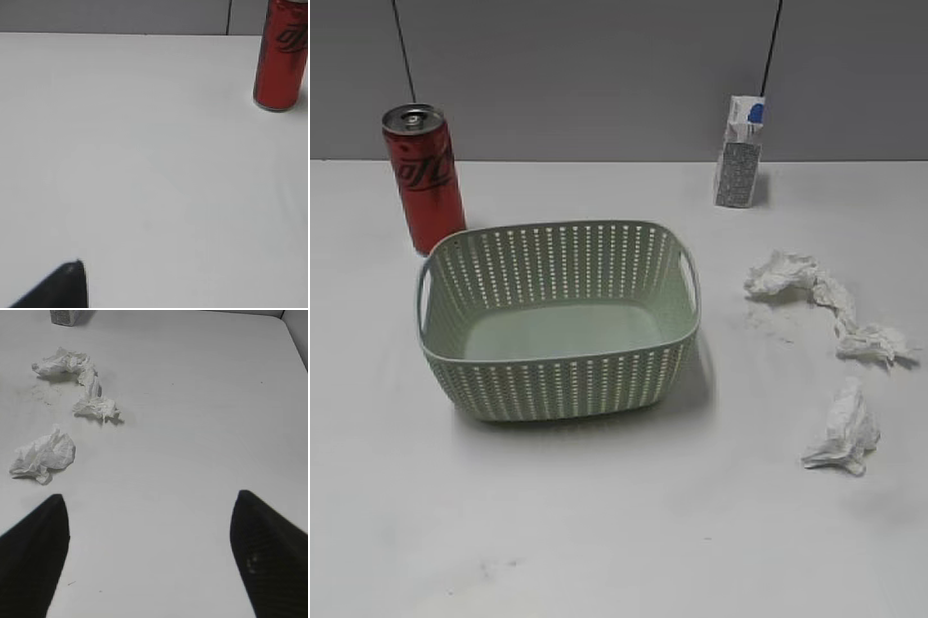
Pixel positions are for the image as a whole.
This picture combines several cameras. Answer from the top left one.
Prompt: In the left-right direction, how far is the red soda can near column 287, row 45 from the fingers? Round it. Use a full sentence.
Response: Measured left/right from the fingertips, the red soda can near column 287, row 45 sits 10cm to the right.

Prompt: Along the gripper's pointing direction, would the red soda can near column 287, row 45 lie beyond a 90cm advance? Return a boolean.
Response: False

